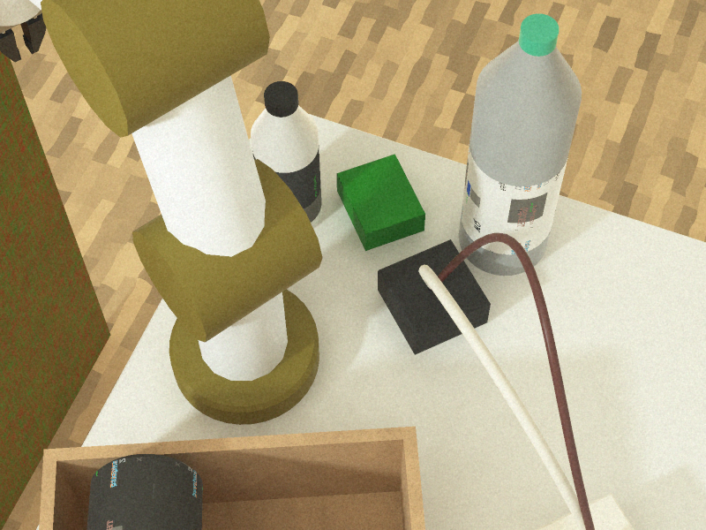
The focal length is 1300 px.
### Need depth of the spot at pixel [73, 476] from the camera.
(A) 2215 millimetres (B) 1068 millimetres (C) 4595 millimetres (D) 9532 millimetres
(B) 1068 millimetres

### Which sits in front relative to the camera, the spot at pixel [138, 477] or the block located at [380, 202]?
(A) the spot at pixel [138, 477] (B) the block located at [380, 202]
(A) the spot at pixel [138, 477]

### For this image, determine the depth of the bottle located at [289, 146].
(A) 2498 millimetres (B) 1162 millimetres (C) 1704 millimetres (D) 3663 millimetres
(B) 1162 millimetres

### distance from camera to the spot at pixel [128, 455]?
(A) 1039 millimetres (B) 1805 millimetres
(A) 1039 millimetres

